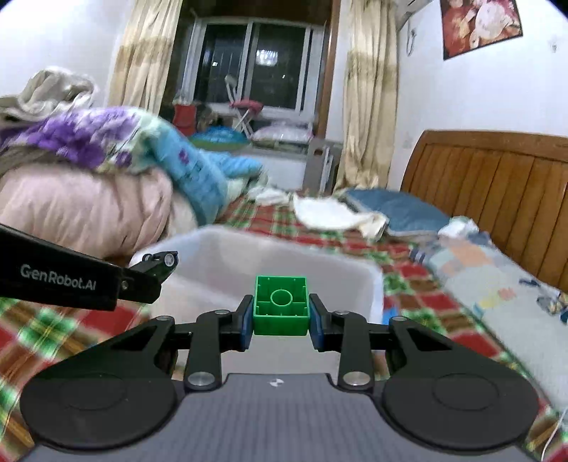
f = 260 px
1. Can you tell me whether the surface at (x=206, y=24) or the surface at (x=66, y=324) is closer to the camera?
the surface at (x=66, y=324)
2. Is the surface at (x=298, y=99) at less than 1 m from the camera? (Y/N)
N
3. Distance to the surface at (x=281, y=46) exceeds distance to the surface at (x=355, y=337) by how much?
2.23 m
